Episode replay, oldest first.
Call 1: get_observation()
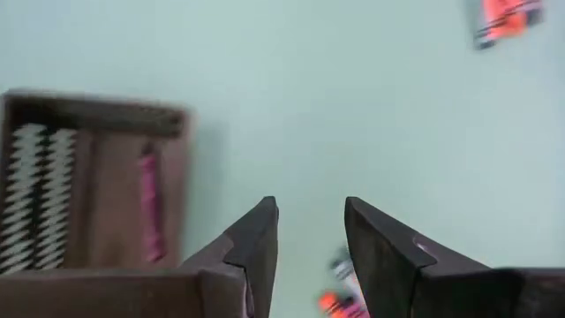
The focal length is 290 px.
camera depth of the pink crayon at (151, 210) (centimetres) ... 24.0
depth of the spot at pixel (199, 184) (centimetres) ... 25.2
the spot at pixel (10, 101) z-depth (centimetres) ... 18.0
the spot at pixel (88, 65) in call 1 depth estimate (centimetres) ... 24.1
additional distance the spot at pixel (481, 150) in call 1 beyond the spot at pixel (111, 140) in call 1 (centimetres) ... 5.4
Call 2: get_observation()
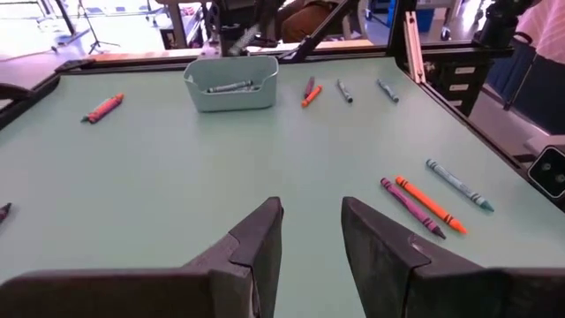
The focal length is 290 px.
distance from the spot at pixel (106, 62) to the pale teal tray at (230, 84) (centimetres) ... 32.7
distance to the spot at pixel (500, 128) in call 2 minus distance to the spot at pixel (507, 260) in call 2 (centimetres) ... 157.6
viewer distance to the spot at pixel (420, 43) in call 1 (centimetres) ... 28.4
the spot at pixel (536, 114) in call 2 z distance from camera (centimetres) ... 181.2
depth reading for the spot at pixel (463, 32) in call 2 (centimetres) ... 299.5
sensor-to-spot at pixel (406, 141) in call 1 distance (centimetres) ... 27.9
